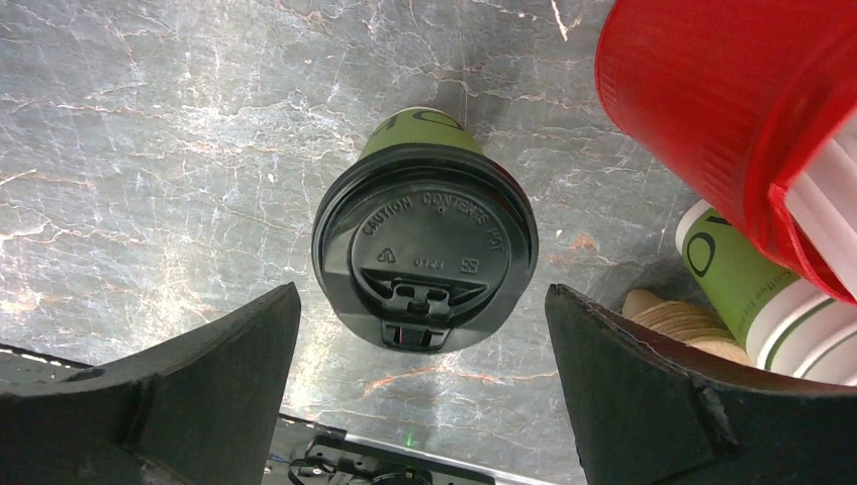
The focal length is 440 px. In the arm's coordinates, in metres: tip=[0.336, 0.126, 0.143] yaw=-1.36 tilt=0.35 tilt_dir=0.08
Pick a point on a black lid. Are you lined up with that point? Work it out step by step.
Black lid: pixel (426, 239)
Spot straight below the gripper: (420, 266)
Offset right in the picture ≈ 0.003 m
Offset up in the picture ≈ 0.012 m
Picture right, in the arm's axes = (cos(yaw), sin(yaw)) = (cos(-1.36), sin(-1.36)) = (0.209, -0.978)
Picture up, in the arm's axes = (-sin(yaw), cos(yaw)) = (0.978, 0.209)
Move = offset right * picture right + offset up * picture up = 0.003 * (0.209, -0.978) + 0.012 * (0.978, 0.209) = (0.012, 0.000) m
Target = tip + move = (0.336, 0.126) + (0.012, 0.000) = (0.348, 0.126) m
Distance to move = sqrt(0.012^2 + 0.000^2) = 0.012 m
Lined up (within 0.02 m)? 0.012 < 0.02, so yes
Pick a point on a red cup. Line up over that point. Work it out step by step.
Red cup: pixel (727, 73)
Spot straight below the gripper: (420, 266)
Offset right in the picture ≈ 0.099 m
Offset up in the picture ≈ 0.068 m
Picture right, in the arm's axes = (cos(yaw), sin(yaw)) = (cos(-1.36), sin(-1.36)) = (0.209, -0.978)
Picture up, in the arm's axes = (-sin(yaw), cos(yaw)) = (0.978, 0.209)
Move = offset right * picture right + offset up * picture up = 0.099 * (0.209, -0.978) + 0.068 * (0.978, 0.209) = (0.087, -0.083) m
Target = tip + move = (0.336, 0.126) + (0.087, -0.083) = (0.423, 0.043) m
Distance to move = sqrt(0.087^2 + (-0.083)^2) = 0.120 m
Lined up before moving (within 0.02 m)? 0.120 >= 0.02, so no
